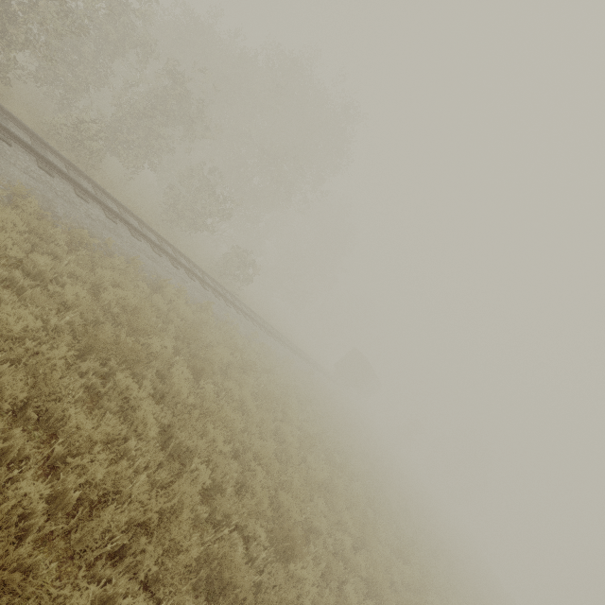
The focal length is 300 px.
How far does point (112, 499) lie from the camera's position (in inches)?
151

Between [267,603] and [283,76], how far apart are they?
90.2 feet

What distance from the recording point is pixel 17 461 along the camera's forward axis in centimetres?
334

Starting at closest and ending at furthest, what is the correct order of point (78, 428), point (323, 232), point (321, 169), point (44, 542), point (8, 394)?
point (44, 542) < point (8, 394) < point (78, 428) < point (321, 169) < point (323, 232)

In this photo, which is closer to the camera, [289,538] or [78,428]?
[78,428]

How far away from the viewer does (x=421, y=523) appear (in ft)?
63.8

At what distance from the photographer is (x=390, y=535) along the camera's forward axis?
11.7 metres

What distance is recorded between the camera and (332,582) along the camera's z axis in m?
6.29

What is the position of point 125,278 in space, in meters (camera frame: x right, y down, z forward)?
(-4.96, -0.67, 8.47)

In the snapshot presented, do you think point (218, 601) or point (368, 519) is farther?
point (368, 519)

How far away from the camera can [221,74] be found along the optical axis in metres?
23.0

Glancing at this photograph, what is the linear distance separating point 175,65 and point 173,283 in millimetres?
11634

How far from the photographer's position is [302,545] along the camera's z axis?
5547mm

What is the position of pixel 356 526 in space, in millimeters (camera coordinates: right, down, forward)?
(1593, 6553, 8867)

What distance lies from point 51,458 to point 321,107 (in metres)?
29.4

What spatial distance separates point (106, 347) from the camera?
5.55 metres

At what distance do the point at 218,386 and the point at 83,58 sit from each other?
49.1 ft

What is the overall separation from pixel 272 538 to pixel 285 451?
3.29m

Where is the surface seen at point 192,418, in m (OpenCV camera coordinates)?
(-2.13, 2.24, 5.86)

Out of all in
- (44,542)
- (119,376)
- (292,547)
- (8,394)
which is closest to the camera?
(44,542)

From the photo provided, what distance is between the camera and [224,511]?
201 inches
